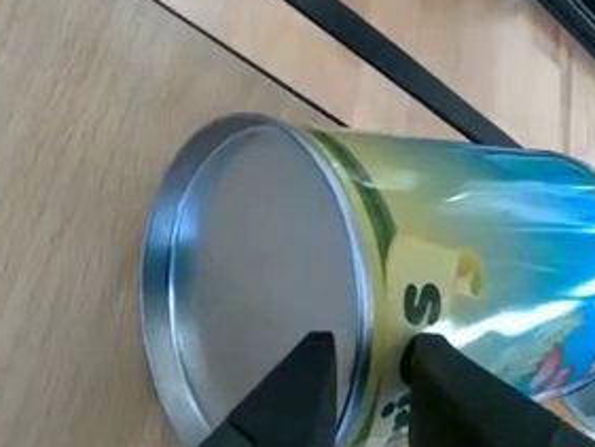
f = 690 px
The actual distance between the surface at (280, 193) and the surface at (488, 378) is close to 56 mm.
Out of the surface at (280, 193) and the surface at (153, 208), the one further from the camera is the surface at (153, 208).
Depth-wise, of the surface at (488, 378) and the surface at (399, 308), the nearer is the surface at (488, 378).
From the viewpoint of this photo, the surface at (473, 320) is 121 mm away.
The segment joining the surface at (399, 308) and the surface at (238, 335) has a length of 39 mm.
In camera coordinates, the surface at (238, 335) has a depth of 135 mm.
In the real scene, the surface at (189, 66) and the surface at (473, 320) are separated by 97 mm, point to point.
